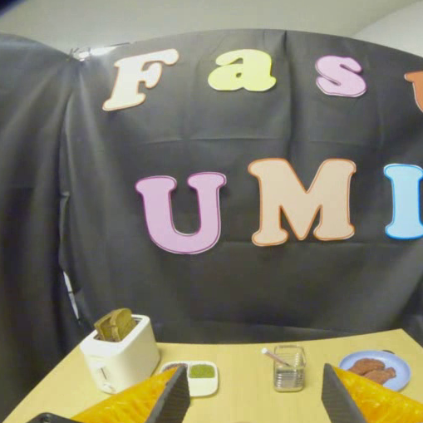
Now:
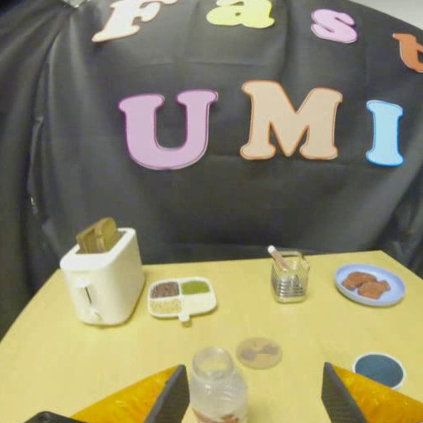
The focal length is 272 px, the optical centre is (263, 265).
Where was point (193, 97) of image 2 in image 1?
[202, 181]
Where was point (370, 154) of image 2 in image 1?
[389, 229]
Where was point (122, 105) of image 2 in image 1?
[138, 186]
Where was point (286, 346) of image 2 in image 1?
out of view
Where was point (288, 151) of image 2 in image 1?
[301, 235]
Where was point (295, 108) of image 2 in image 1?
[305, 186]
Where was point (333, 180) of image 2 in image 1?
[351, 259]
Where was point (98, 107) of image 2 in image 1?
[117, 185]
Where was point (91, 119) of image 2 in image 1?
[112, 197]
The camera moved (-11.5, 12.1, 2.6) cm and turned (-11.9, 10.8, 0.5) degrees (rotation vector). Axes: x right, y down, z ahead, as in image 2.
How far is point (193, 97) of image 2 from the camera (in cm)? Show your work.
Same point in image 1: (202, 181)
Lens distortion: too large to triangulate
Depth ≈ 63.8 cm
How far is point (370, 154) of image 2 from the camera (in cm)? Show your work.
Same point in image 1: (389, 229)
Lens distortion: too large to triangulate
Depth ≈ 85.4 cm
